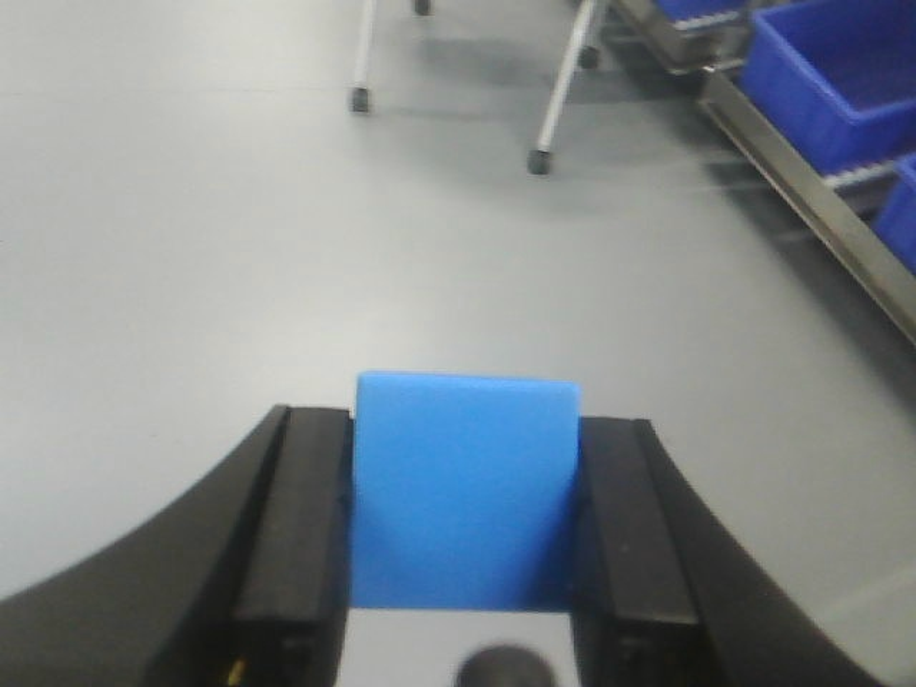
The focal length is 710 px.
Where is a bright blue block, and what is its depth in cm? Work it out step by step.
Pixel: (465, 461)
Endpoints: (459, 608), (468, 378)
Size in the image = √((468 − 459)² + (608 − 378)²) = 230 px
Real size ≈ 3.4 cm
Depth = focal length × real size ÷ size in the image = 710 × 3.4 ÷ 230 = 10.5 cm
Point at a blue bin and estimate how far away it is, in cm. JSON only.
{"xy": [832, 63], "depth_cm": 191.9}
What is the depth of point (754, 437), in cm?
142.9
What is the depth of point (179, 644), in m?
0.064
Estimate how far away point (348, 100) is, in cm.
184.4
